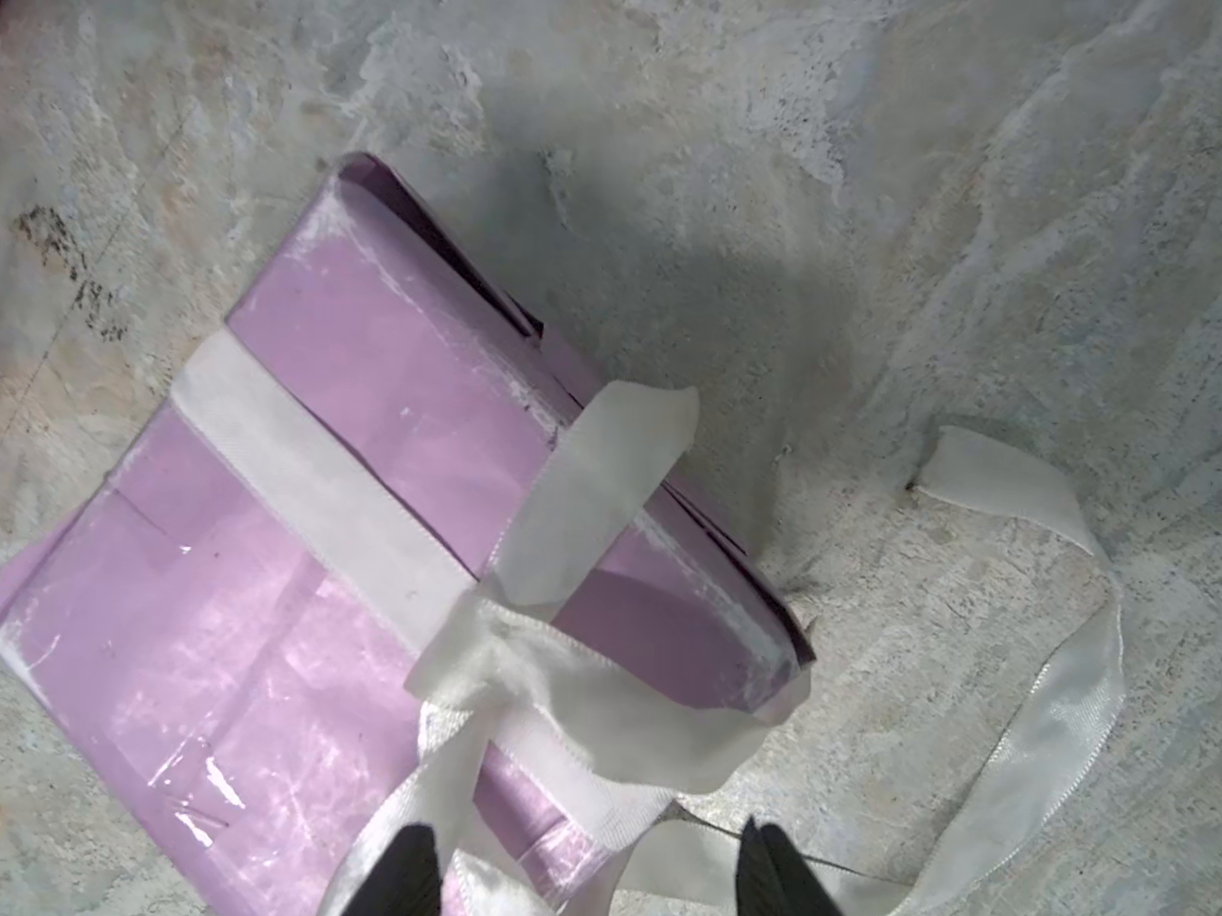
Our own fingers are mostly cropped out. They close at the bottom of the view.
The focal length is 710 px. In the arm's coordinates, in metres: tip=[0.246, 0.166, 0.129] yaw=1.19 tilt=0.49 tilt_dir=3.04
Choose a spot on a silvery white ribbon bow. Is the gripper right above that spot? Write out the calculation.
Silvery white ribbon bow: at (613, 749)
Going straight down, the gripper lands at: (603, 758)
Gap right in the picture ≈ 0.001 m
Gap up in the picture ≈ 0.002 m
Picture right, in the arm's axes = (cos(yaw), sin(yaw)) = (cos(1.19), sin(1.19)) = (0.372, 0.928)
Picture up, in the arm's axes = (-sin(yaw), cos(yaw)) = (-0.928, 0.372)
Move = gap right × picture right + gap up × picture up = 0.001 × (0.372, 0.928) + 0.002 × (-0.928, 0.372) = (-0.001, 0.002) m
Target = tip + move = (0.246, 0.166) + (-0.001, 0.002) = (0.245, 0.168) m
Length of the move = √((-0.001)² + 0.002²) = 0.002 m
Lined up (within 0.02 m)? 0.002 < 0.02, so yes
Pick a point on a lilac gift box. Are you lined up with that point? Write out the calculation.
Lilac gift box: at (218, 674)
Going straight down, the gripper lands at: (603, 758)
Gap right in the picture ≈ -0.087 m
Gap up in the picture ≈ 0.006 m
Picture right, in the arm's axes = (cos(yaw), sin(yaw)) = (cos(1.19), sin(1.19)) = (0.372, 0.928)
Picture up, in the arm's axes = (-sin(yaw), cos(yaw)) = (-0.928, 0.372)
Move = gap right × picture right + gap up × picture up = -0.087 × (0.372, 0.928) + 0.006 × (-0.928, 0.372) = (-0.038, -0.079) m
Target = tip + move = (0.246, 0.166) + (-0.038, -0.079) = (0.208, 0.087) m
Length of the move = √((-0.038)² + (-0.079)²) = 0.088 m
Lined up (within 0.02 m)? 0.088 ≥ 0.02, so no
